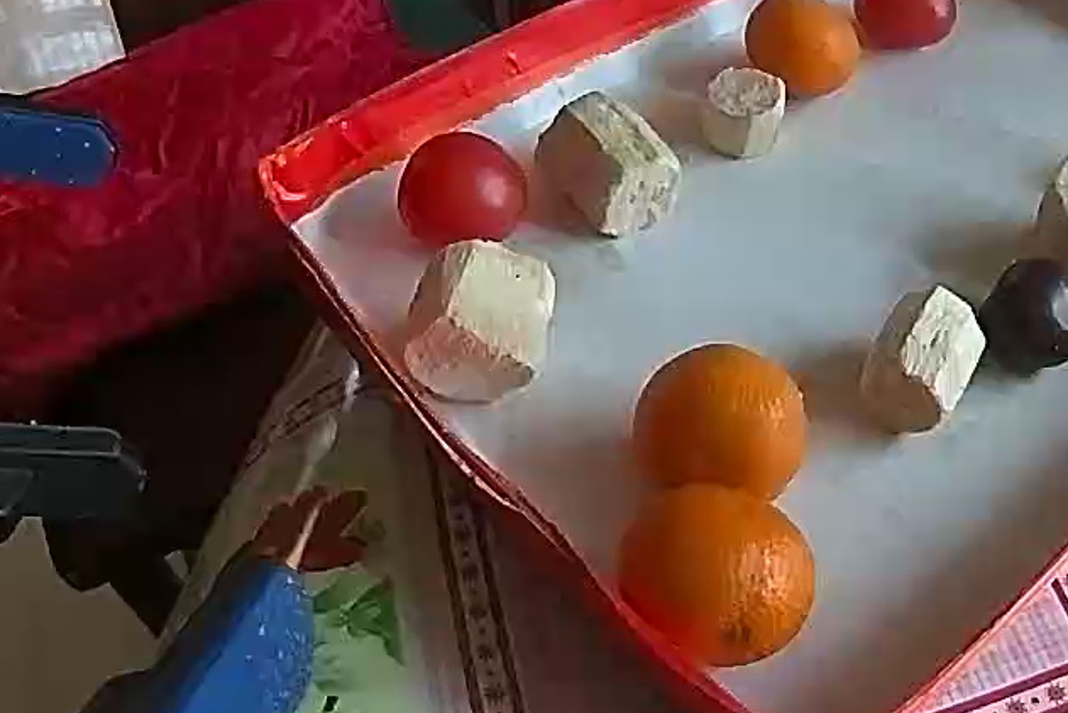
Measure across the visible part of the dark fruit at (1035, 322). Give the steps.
Physical size ~ 2.7 cm
Endpoints: (1024, 260), (1044, 370)
Size in the image = sqrt((1044 - 1024)**2 + (370 - 260)**2) = 112 px
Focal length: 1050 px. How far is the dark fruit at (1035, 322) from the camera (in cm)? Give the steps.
Depth = focal length * physical size / size in the image = 1050 * 2.7 / 112 = 25.3 cm
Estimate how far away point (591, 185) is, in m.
0.270
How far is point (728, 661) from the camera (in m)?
0.176
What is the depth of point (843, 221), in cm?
28.6
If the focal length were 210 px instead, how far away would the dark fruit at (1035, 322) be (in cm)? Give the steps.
Depth = focal length * physical size / size in the image = 210 * 2.7 / 112 = 5.1 cm
